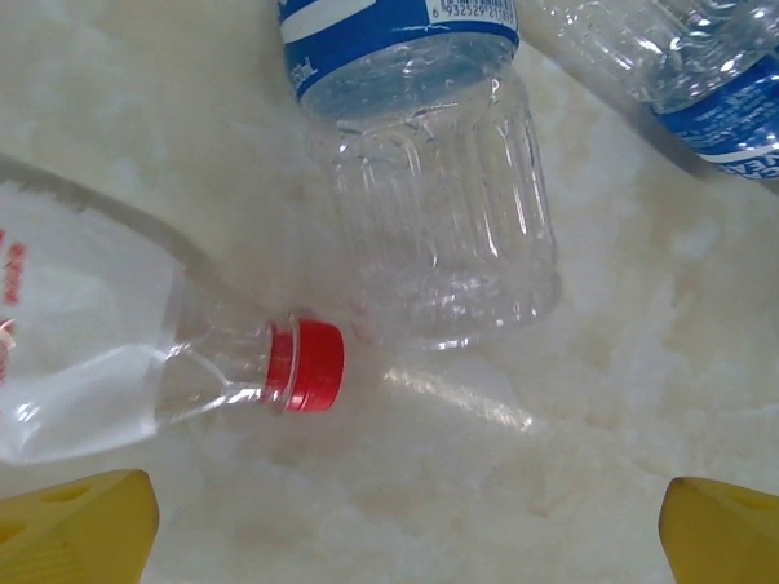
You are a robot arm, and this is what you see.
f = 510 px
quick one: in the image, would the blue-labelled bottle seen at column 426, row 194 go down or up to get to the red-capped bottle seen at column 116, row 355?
down

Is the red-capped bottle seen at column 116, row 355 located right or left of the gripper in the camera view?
left

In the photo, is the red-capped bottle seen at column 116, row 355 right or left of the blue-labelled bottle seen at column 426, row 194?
left

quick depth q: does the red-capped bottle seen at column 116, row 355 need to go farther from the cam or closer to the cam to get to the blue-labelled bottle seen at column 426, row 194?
farther

